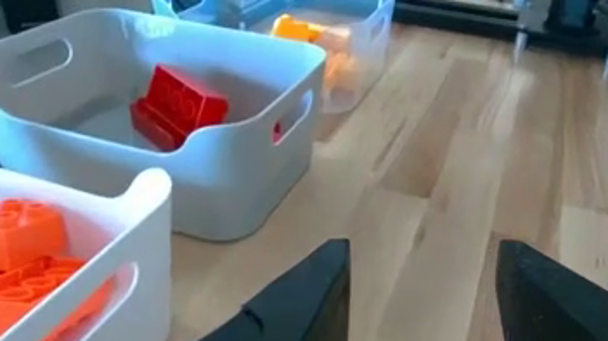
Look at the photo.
deeper of the surface at <205, 182> and the surface at <485, 161>: surface at <485, 161>
depth of the surface at <433, 146> (mm): 430
lens-to-surface at <144, 167> distance (mm): 317
the surface at <158, 101> range from camera (mm): 414
the surface at <317, 85> range from camera (mm): 372
camera range to the surface at <414, 227> (mm): 345
dist the surface at <144, 167> to the surface at <158, 101> (mm): 109
